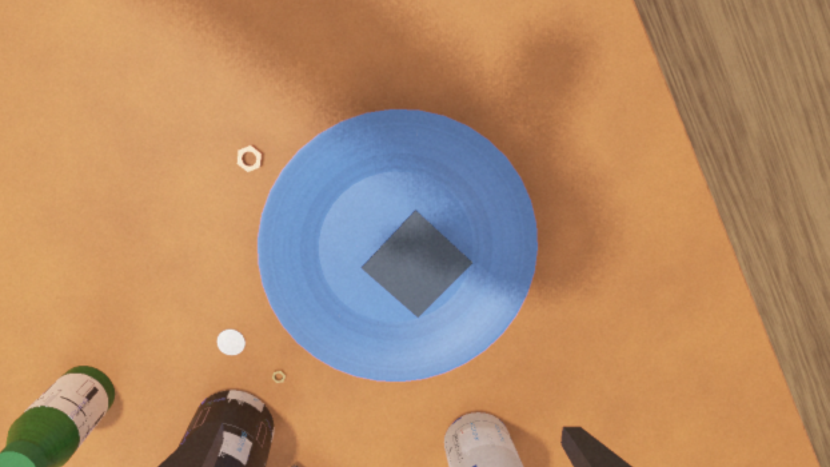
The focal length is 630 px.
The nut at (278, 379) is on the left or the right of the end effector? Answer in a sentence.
Horizontally, the nut at (278, 379) is offset from the gripper to the left.
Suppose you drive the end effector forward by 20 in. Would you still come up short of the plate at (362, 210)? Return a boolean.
False
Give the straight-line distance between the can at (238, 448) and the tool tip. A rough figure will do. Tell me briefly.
The can at (238, 448) sits 11 in from the gripper's fingertips.
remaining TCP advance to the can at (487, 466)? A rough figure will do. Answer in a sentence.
Counting only the direction the gripper points, the can at (487, 466) is ahead of the jaw tips by 9 in.
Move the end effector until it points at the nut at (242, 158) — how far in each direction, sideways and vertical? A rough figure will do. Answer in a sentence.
Aligning the claw with the nut at (242, 158) in the gripper's own frame takes 4 in left and 2 in up.
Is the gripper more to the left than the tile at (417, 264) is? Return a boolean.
True
